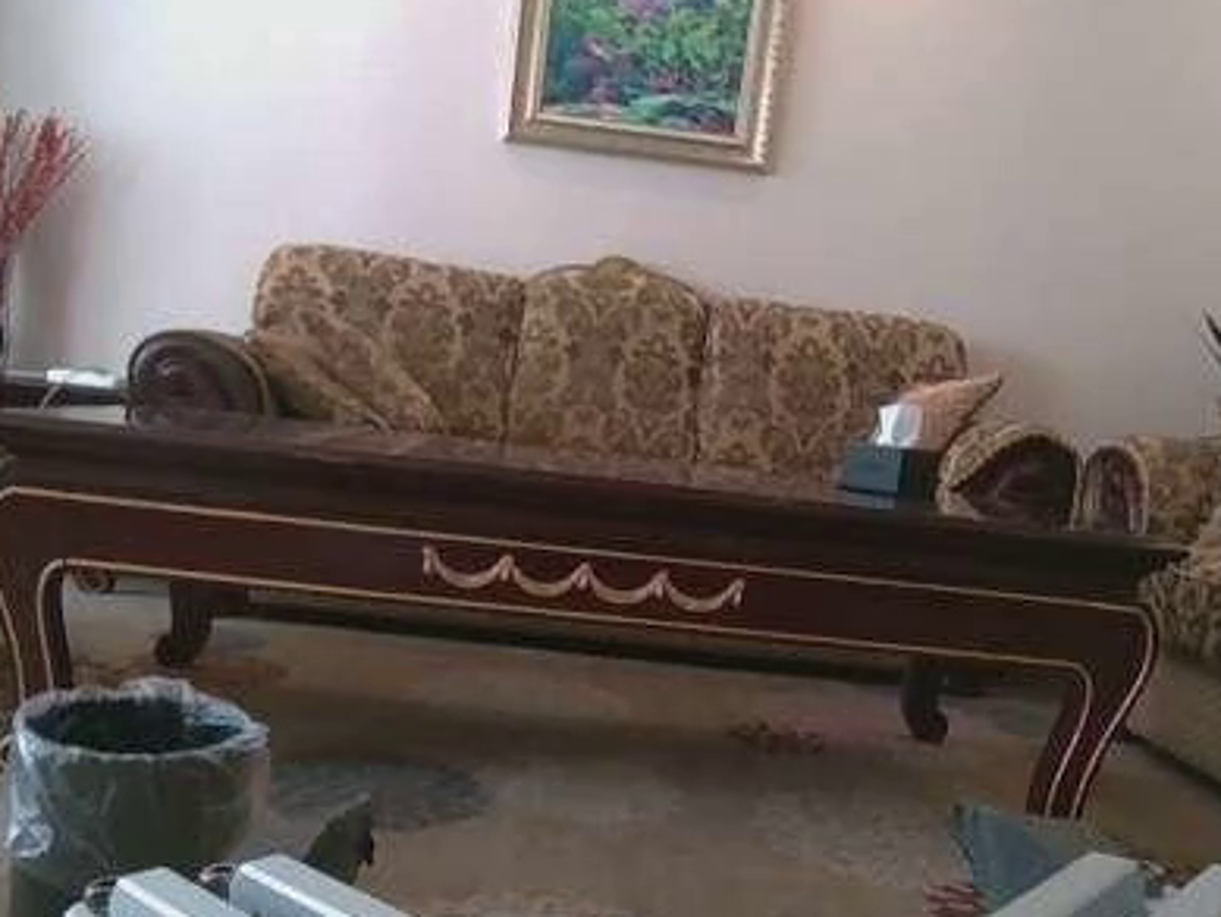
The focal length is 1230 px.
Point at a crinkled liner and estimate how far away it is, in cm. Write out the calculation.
Position in the image: (142, 770)
Endpoints: (7, 800), (268, 764)
Apparent span = √((268 - 7)² + (800 - 764)²) = 263 px
Physical span ≈ 22.9 cm
Distance = focal length · physical span / apparent span = 1230 · 22.9 / 263 = 107.1 cm
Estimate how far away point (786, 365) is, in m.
3.454
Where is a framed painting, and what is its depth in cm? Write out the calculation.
Position in the image: (654, 39)
Endpoints: (520, 29), (782, 63)
Apparent span = √((782 - 520)² + (63 - 29)²) = 264 px
Physical span ≈ 78.5 cm
Distance = focal length · physical span / apparent span = 1230 · 78.5 / 264 = 365.7 cm
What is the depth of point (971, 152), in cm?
372.7
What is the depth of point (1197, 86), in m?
3.727
